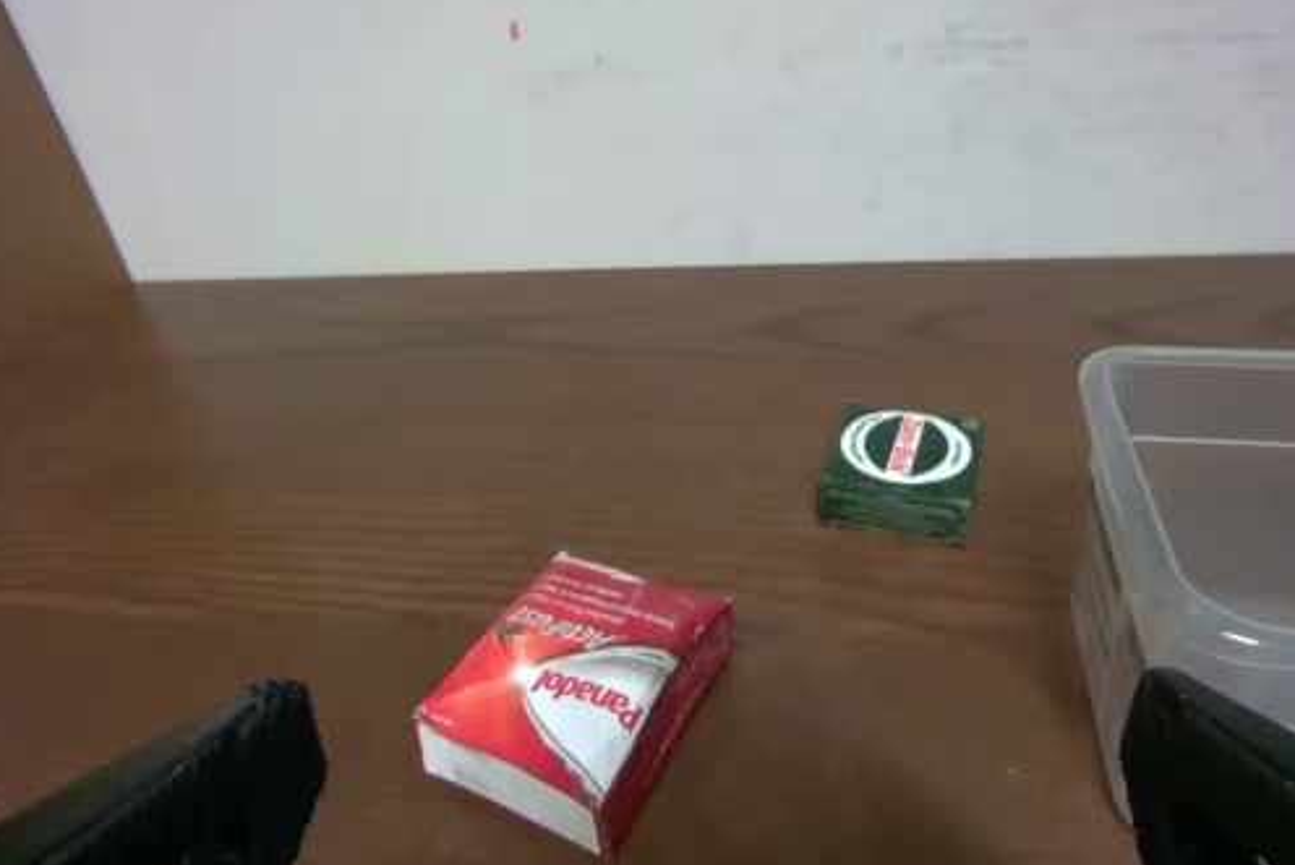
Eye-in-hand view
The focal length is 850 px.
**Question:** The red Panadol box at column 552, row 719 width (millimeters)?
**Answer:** 71

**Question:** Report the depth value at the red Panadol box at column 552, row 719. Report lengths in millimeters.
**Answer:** 252

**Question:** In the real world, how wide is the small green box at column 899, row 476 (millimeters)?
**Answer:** 60

